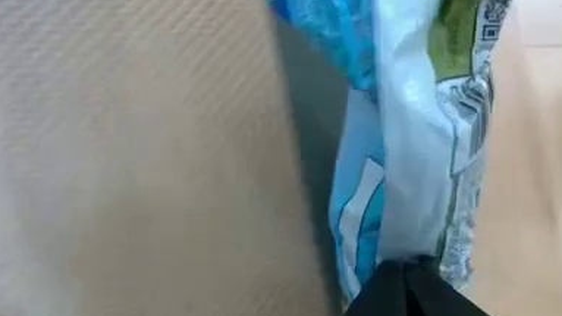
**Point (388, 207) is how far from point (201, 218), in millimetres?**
The distance separating point (201, 218) and point (388, 207) is roughly 47 mm.

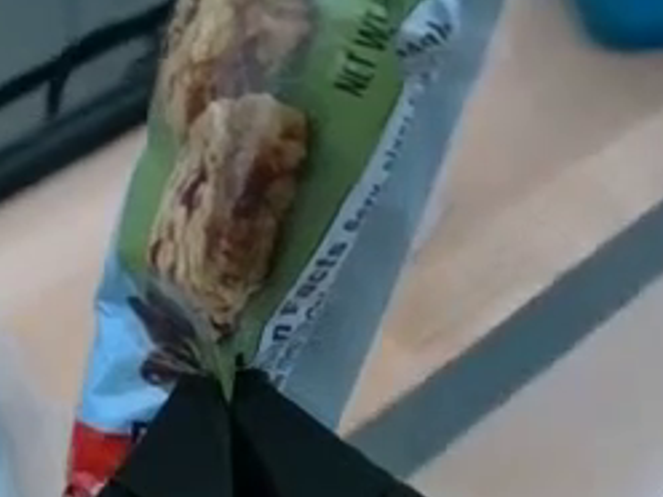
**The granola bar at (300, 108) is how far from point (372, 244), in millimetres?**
The distance separating point (372, 244) and the granola bar at (300, 108) is roughly 21 mm.

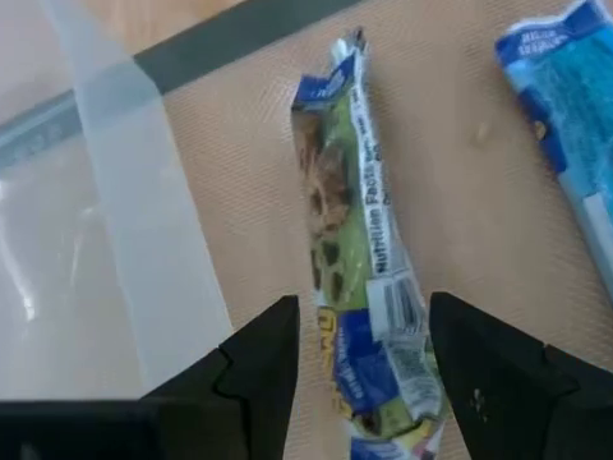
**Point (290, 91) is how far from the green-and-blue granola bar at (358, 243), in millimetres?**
The distance separating the green-and-blue granola bar at (358, 243) and point (290, 91) is roughly 77 mm.

